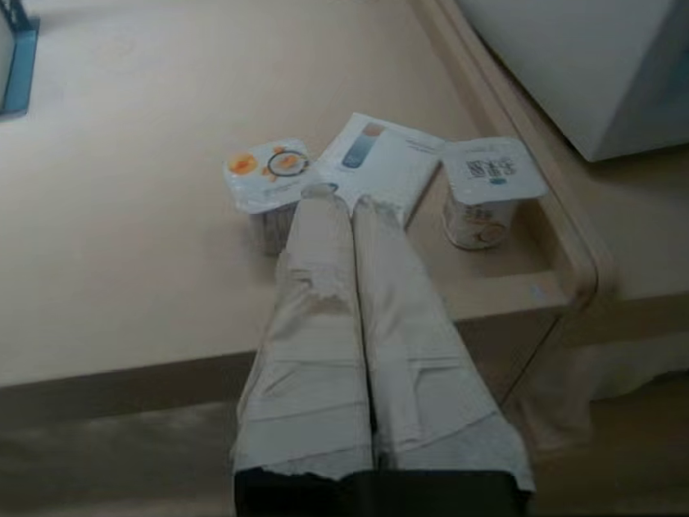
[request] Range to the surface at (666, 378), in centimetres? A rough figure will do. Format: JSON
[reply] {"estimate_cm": 87}
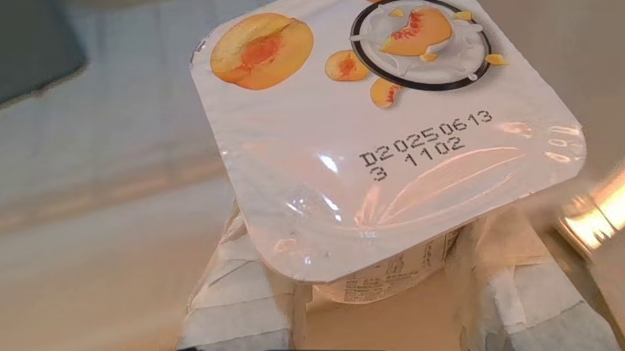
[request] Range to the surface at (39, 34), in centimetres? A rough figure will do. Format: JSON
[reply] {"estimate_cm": 21}
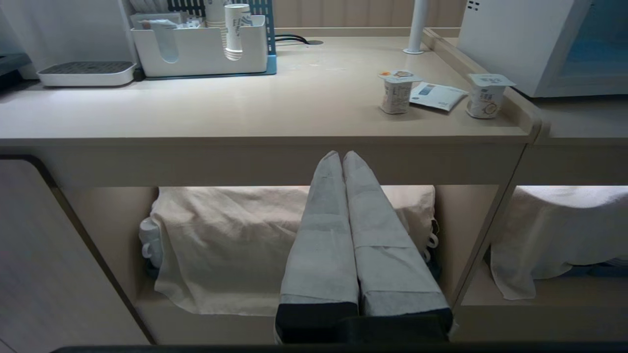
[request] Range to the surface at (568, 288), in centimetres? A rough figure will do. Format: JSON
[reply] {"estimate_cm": 83}
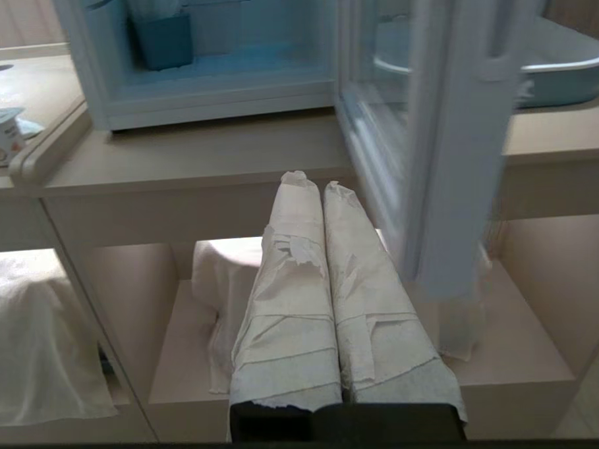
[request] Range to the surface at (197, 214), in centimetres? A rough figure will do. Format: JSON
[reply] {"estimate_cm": 54}
